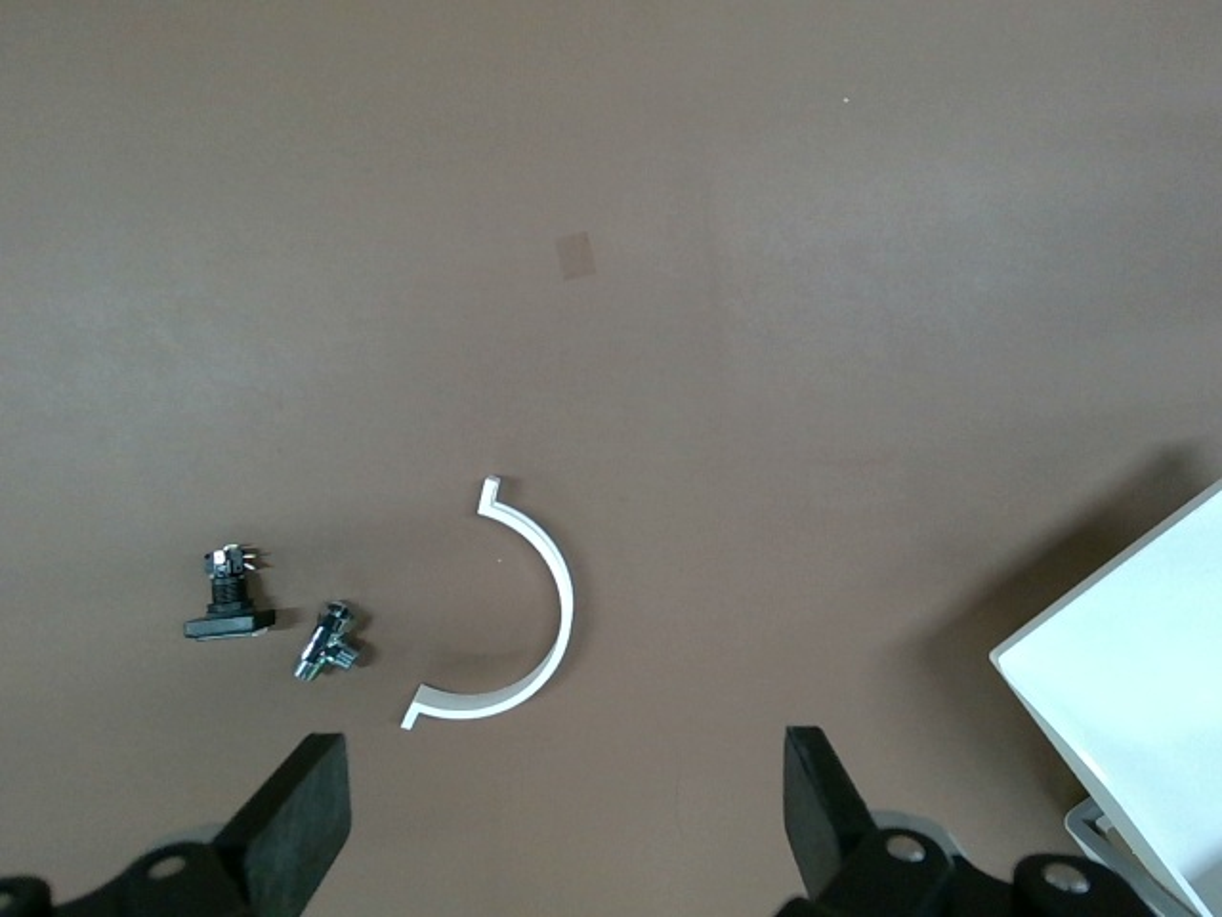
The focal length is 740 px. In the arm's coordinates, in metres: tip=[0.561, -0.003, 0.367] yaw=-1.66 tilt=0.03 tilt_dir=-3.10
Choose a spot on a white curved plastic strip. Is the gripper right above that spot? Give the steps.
White curved plastic strip: pixel (430, 702)
Where the gripper would land: (600, 490)
Gap right in the picture ≈ -0.128 m
Gap up in the picture ≈ -0.152 m
Picture right, in the arm's axes = (cos(yaw), sin(yaw)) = (cos(-1.66), sin(-1.66)) = (-0.089, -0.996)
Picture up, in the arm's axes = (-sin(yaw), cos(yaw)) = (0.996, -0.089)
Move = gap right × picture right + gap up × picture up = -0.128 × (-0.089, -0.996) + (-0.152) × (0.996, -0.089) = (-0.140, 0.141) m
Target = tip + move = (0.561, -0.003) + (-0.140, 0.141) = (0.421, 0.138) m
Distance to move = √((-0.140)² + 0.141²) = 0.199 m
Lined up (within 0.02 m)? 0.199 ≥ 0.02, so no
